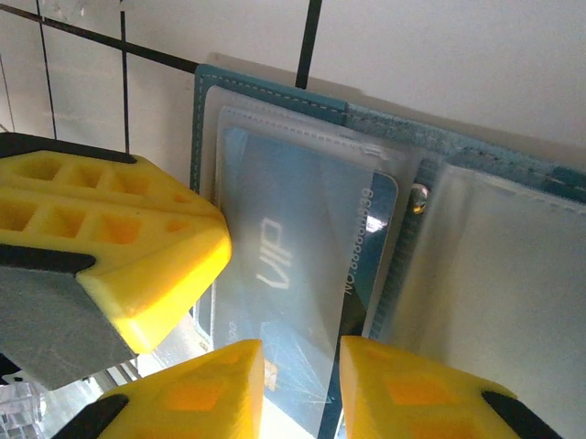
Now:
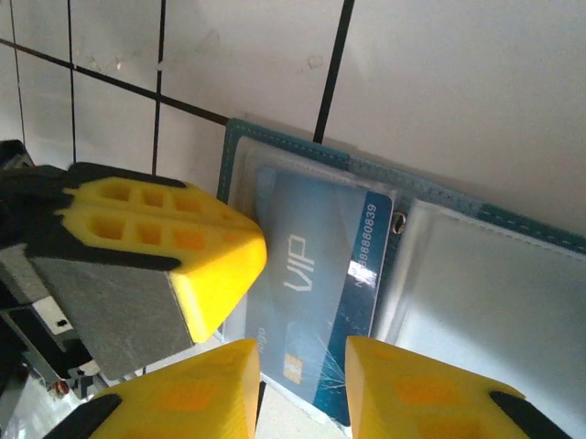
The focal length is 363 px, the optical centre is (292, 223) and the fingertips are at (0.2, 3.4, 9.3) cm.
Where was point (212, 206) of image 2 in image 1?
[163, 185]
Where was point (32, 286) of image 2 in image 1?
out of view
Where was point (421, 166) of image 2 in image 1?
[453, 115]
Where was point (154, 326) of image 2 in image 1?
[79, 336]
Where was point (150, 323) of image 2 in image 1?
[73, 332]
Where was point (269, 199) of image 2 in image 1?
[239, 171]
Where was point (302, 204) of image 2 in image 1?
[279, 178]
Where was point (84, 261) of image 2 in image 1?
out of view
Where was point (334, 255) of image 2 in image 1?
[318, 246]
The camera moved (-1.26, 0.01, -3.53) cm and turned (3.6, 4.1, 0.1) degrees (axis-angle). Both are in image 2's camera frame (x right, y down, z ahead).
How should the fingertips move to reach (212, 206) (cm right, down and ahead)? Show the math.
Same point in image 1: (163, 185)
Lens distortion: small
Corrected for the turn = (163, 185) rotated by (-3.6, -4.1, -0.1) degrees = (134, 207)
Shift in x = 134 - 212 = -78 px
Pixels from centre = 134 - 292 = -158 px
Depth = (focal length * move right - pixels from centre * move ahead) / shift = (363 * (-1.26) - (-158) * (-3.53)) / (-78) = (-457.38 - 557.74) / (-78) = -1015.12 / (-78) = 13.0 cm
Right of the camera = (x - centre x) * depth / focal length = (212 - 292) * 13.0 / 363 = -2.9 cm
Down from the camera = (y - centre y) * depth / focal length = (206 - 223) * 13.0 / 363 = -0.6 cm
Offset = (right, down, depth) - fingertips = (-2.9, -0.6, 13.0) - (0.2, 3.4, 9.3) = (-3.1, -4.0, 3.7) cm
Is that point where the fingertips would close? no
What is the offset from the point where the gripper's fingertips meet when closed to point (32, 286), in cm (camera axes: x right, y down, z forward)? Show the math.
Same point in image 1: out of view, so can't triangulate
Estimated depth ≈ 10.3 cm
Right of the camera = (x - centre x) * depth / focal length = (32 - 292) * 10.3 / 363 = -7.4 cm
Down from the camera = (y - centre y) * depth / focal length = (286 - 223) * 10.3 / 363 = 1.8 cm
Offset = (right, down, depth) - fingertips = (-7.4, 1.8, 10.3) - (0.2, 3.4, 9.3) = (-7.6, -1.6, 1.0) cm
Is that point where the fingertips would close? no
